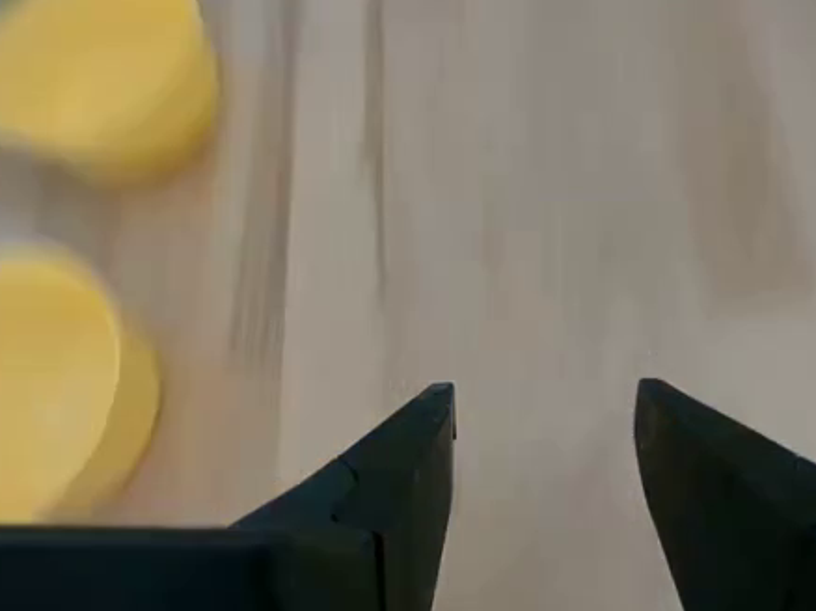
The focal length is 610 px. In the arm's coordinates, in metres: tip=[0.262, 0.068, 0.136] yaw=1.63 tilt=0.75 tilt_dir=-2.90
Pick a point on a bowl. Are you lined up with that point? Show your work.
Bowl: at (21, 380)
Where the gripper would land if lowered vertically: (568, 478)
Offset right in the picture ≈ -0.249 m
Offset up in the picture ≈ 0.044 m
Picture right, in the arm's axes = (cos(yaw), sin(yaw)) = (cos(1.63), sin(1.63)) = (-0.059, 0.998)
Picture up, in the arm's axes = (-sin(yaw), cos(yaw)) = (-0.998, -0.059)
Move = offset right × picture right + offset up × picture up = -0.249 × (-0.059, 0.998) + 0.044 × (-0.998, -0.059) = (-0.029, -0.251) m
New position = tip + move = (0.262, 0.068) + (-0.029, -0.251) = (0.233, -0.183) m
Length of the move = √((-0.029)² + (-0.251)²) = 0.253 m
Lined up (within 0.02 m)? 0.253 ≥ 0.02, so no
